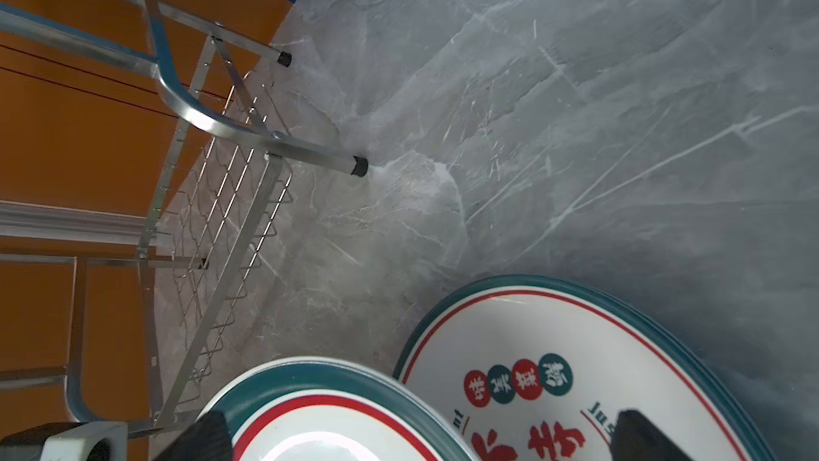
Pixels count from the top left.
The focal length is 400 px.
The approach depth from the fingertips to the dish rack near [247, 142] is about 21.3 cm.
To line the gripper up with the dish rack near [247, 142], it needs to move 12.4 cm left.
